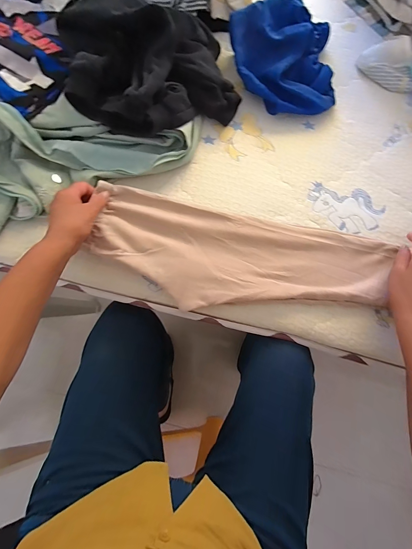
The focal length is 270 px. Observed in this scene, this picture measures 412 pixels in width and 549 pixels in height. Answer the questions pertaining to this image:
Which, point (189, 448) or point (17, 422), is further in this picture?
point (17, 422)

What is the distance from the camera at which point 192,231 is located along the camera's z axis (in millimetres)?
443

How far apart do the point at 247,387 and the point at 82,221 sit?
14.05 inches

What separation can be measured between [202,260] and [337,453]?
2.782 feet

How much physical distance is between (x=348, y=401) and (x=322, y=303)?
685 millimetres

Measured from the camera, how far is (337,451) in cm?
89.4

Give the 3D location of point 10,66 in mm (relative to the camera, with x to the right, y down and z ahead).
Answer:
(-338, -367, 461)

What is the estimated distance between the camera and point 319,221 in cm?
45.8

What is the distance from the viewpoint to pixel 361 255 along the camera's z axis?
42.9cm

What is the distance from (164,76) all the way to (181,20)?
0.594 ft

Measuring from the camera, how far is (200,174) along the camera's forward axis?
1.623 feet

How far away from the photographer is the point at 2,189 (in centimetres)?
46.2

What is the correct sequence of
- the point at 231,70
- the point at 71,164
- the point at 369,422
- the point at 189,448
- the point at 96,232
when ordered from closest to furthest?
the point at 96,232 → the point at 71,164 → the point at 231,70 → the point at 189,448 → the point at 369,422

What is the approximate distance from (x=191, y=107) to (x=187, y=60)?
83 millimetres

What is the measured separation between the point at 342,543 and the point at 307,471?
0.613 metres

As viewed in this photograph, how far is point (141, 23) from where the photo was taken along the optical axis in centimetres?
42.5

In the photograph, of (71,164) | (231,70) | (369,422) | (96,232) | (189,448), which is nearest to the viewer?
(96,232)

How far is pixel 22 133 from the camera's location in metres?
0.438

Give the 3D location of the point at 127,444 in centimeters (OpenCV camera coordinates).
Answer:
(-11.6, 25.6, 46.7)

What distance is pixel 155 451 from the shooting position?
1.618 ft

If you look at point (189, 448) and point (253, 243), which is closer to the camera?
point (253, 243)

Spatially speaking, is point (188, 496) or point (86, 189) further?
point (86, 189)

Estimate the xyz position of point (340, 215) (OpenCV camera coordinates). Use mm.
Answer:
(245, -108, 459)
